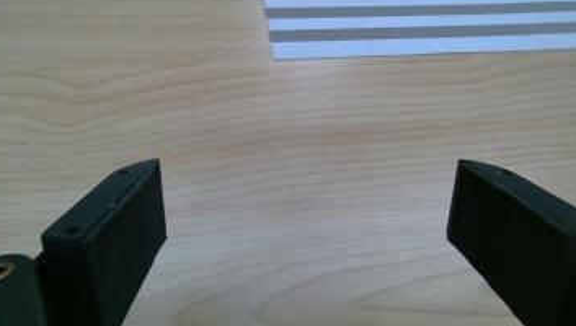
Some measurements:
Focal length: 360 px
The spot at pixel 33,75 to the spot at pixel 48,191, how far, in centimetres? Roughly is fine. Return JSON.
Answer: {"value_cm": 7}
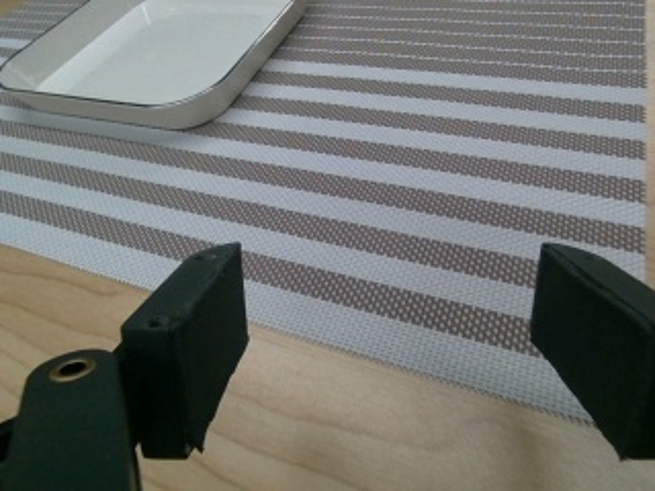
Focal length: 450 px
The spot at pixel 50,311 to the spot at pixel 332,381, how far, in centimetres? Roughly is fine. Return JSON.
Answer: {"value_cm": 11}
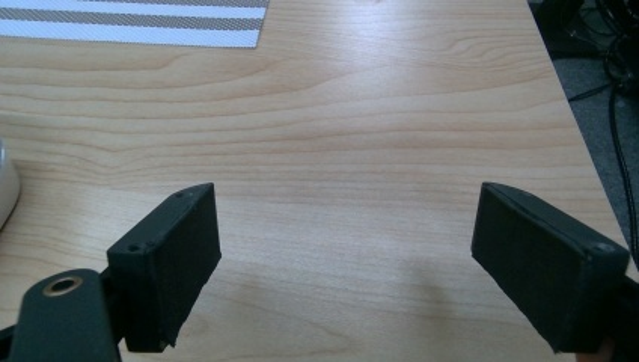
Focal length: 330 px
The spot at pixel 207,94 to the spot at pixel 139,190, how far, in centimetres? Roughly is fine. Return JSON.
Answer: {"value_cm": 6}
